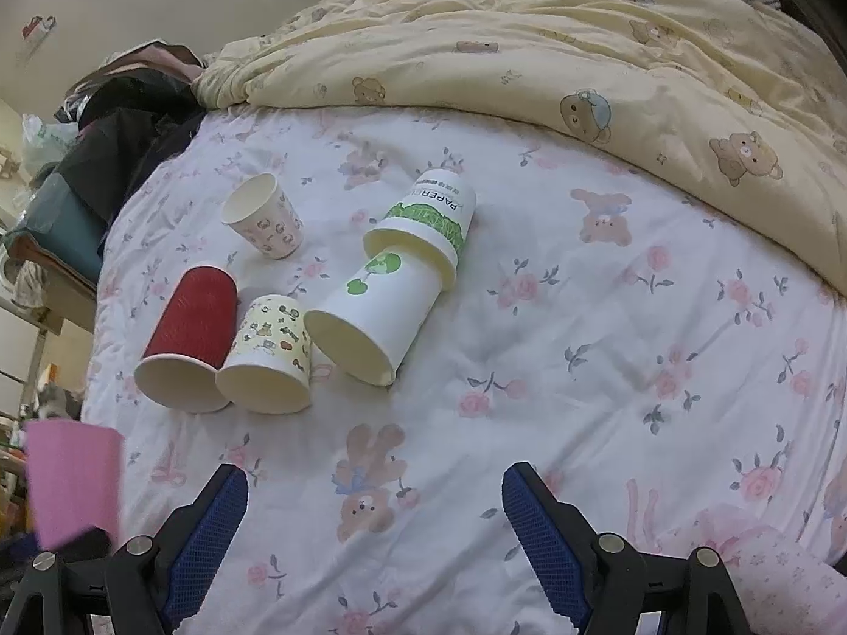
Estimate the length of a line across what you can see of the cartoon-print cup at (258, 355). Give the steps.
Real span ≈ 8.8 cm
Endpoints: (258, 297), (258, 413)
Apparent span = 413 - 297 = 116 px
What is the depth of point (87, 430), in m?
0.165
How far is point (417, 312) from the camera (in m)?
0.239
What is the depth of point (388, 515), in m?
0.216
